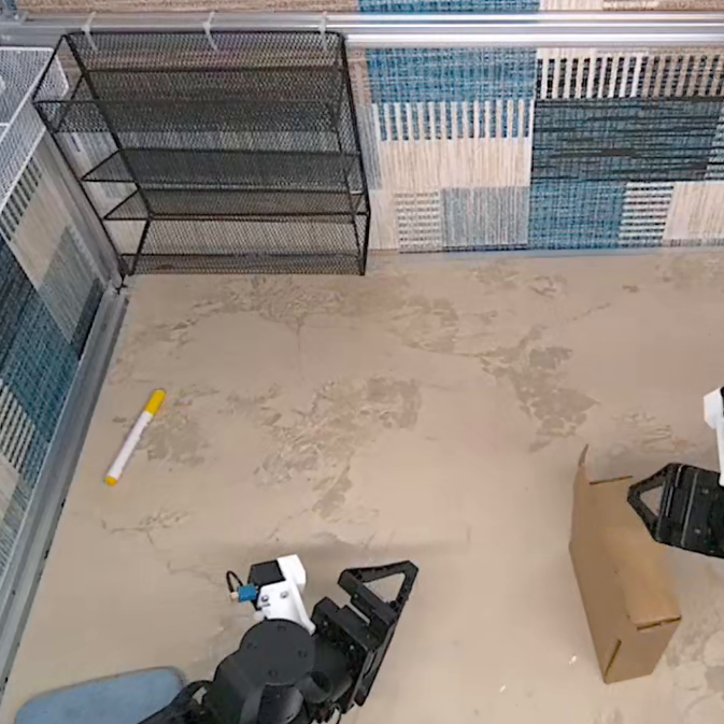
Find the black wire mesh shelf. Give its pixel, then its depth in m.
(204, 151), 1.126 m
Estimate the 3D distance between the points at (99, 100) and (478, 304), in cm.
56.1
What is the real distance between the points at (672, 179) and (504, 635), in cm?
68.9
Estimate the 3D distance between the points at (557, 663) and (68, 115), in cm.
81.4
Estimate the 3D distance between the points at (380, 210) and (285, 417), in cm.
34.7
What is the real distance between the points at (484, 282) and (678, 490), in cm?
60.3
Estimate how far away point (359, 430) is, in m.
1.045
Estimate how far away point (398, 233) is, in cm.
124.9
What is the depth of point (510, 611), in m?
0.881
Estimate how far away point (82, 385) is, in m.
1.147
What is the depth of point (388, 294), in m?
1.207
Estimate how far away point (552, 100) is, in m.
1.093
